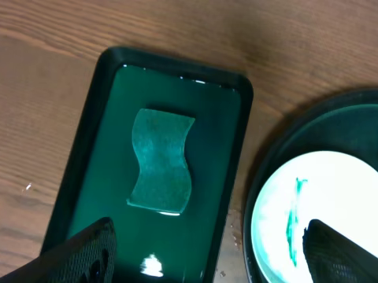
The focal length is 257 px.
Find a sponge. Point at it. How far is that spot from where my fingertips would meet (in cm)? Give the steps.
Where the fingertips would meet: at (207, 232), depth ≈ 9.5 cm
Sponge: at (160, 160), depth ≈ 29.2 cm
Ahead = object depth − fingertip depth = 29.2 − 9.5 = 19.7 cm
Right of the fingertips ≈ -5.5 cm
Down from the fingertips ≈ -1.3 cm
Straight-line distance = √(ahead² + right² + down²) = √(19.7² + (-5.5)² + (-1.3)²) = 20.5 cm
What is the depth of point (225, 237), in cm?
31.4
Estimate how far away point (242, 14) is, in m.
0.354
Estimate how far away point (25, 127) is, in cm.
32.3
